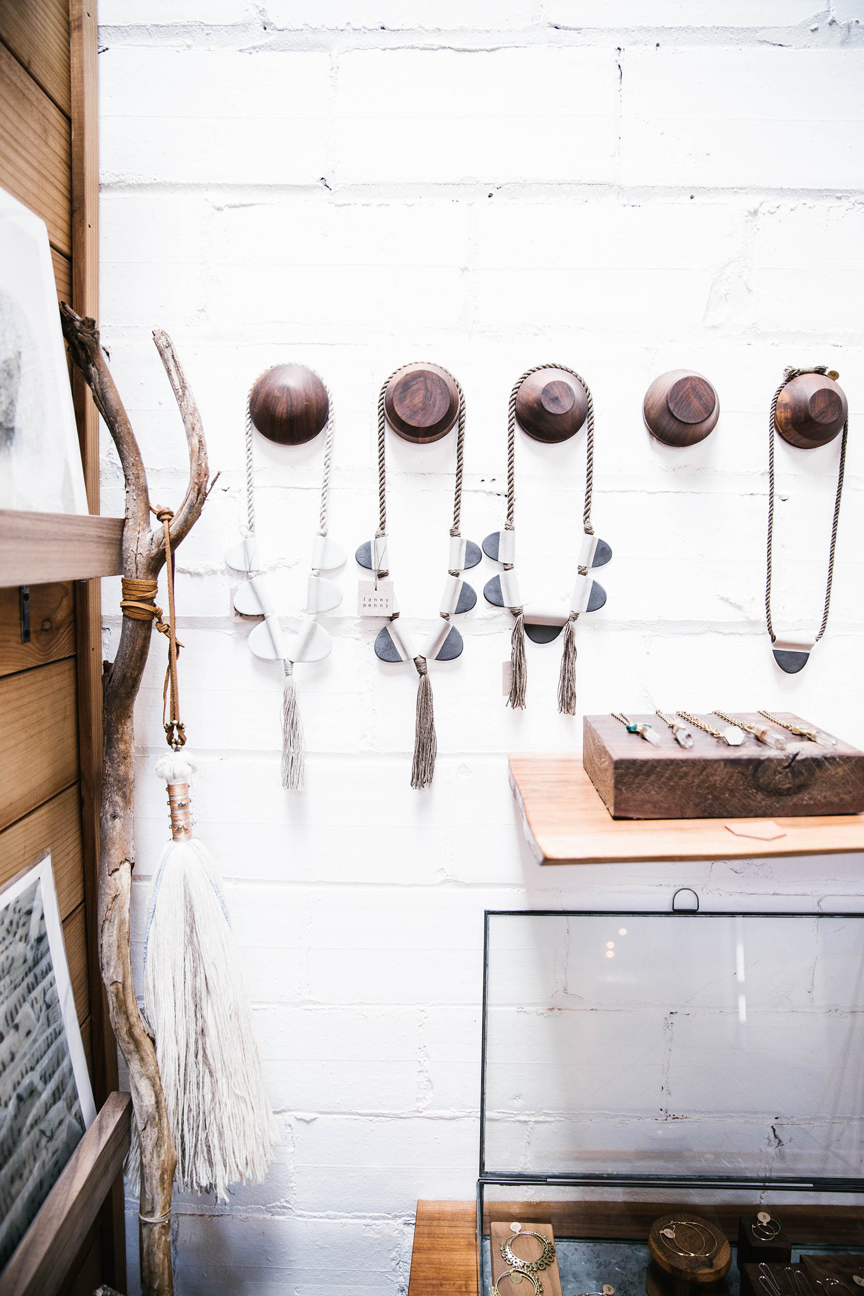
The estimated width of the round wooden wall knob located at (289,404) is 10 cm.
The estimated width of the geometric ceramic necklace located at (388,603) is 15 cm.
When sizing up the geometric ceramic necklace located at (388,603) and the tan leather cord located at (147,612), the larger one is the geometric ceramic necklace.
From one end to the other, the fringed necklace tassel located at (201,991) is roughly 80 cm.
